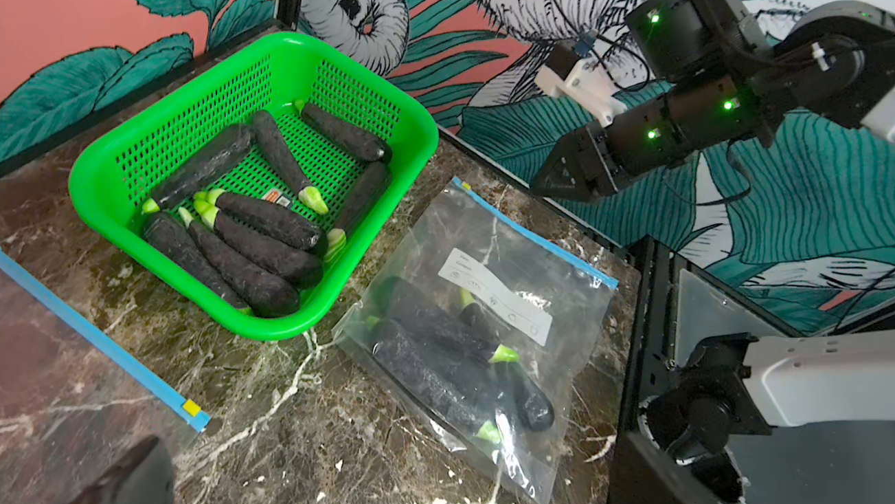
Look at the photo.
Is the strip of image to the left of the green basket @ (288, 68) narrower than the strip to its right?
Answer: yes
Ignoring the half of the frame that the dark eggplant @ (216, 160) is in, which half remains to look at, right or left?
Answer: right
